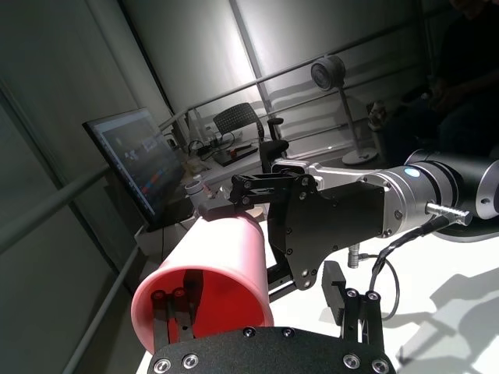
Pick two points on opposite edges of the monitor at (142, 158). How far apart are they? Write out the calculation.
True size: about 35.8 cm
Opposite edges: (114, 115), (168, 199)
Size in the image = sqrt((168 - 114)^2 + (199 - 115)^2) = 100 px
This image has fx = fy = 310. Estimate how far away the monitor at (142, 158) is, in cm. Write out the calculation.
Distance from the camera = focal length * true size / size in the image = 310 * 35.8 / 100 = 111.0 cm
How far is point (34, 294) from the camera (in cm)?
93.4
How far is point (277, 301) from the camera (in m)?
0.509
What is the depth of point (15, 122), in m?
1.110
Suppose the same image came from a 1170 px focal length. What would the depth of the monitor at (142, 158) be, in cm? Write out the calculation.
Distance from the camera = focal length * true size / size in the image = 1170 * 35.8 / 100 = 418.9 cm
